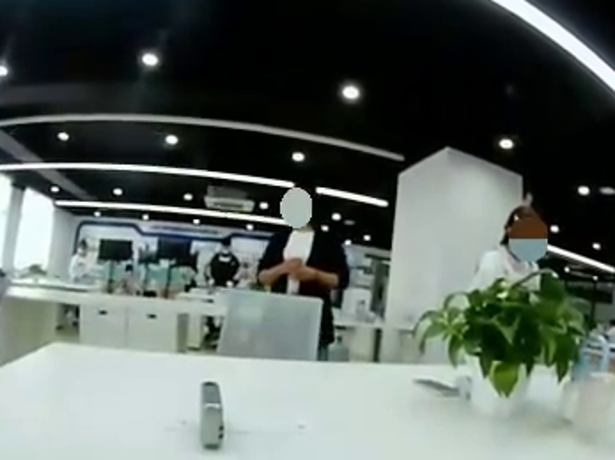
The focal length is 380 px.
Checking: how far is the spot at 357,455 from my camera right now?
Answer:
Roughly 18.4 in.
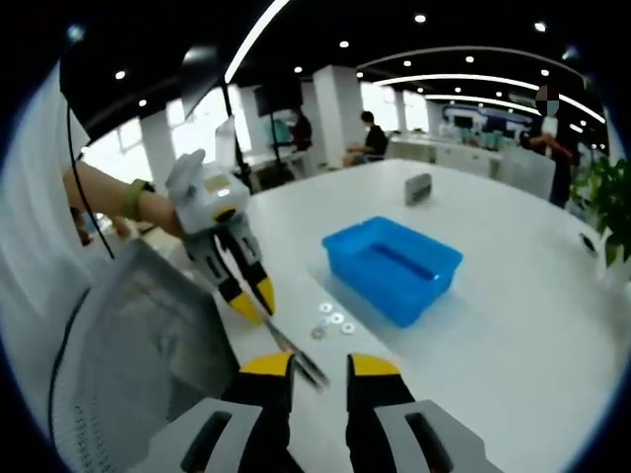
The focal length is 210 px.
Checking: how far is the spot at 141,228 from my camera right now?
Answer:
Roughly 122.0 in.
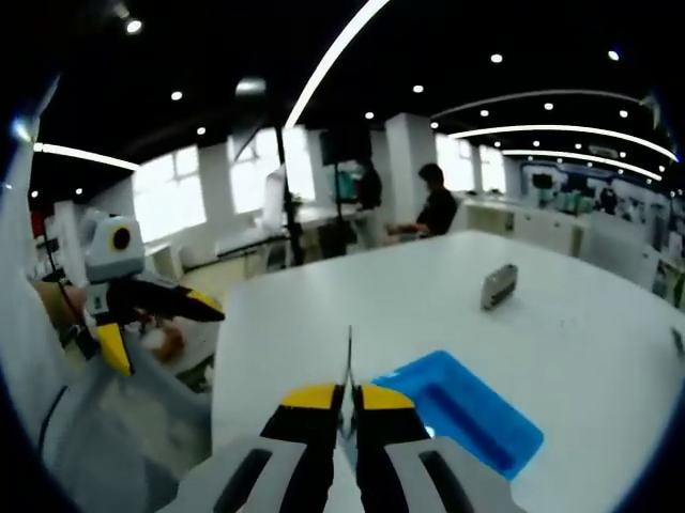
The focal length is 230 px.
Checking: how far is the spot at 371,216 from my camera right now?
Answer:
Roughly 90.4 in.
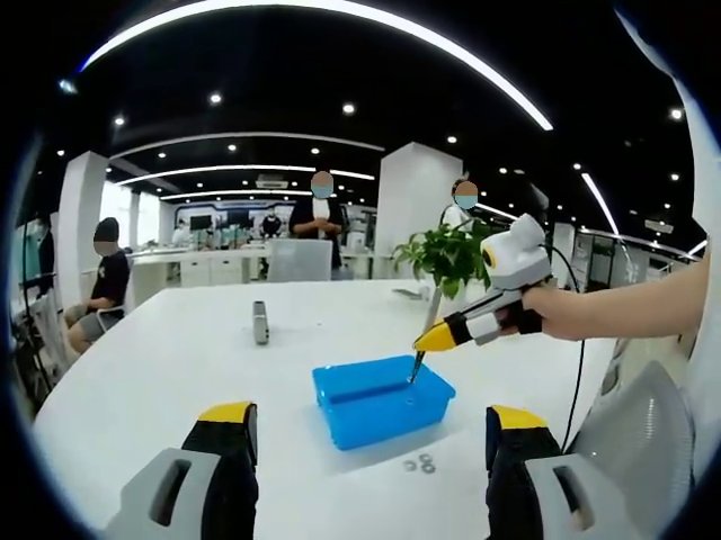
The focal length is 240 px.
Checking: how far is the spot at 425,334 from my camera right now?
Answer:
Roughly 10.4 in.
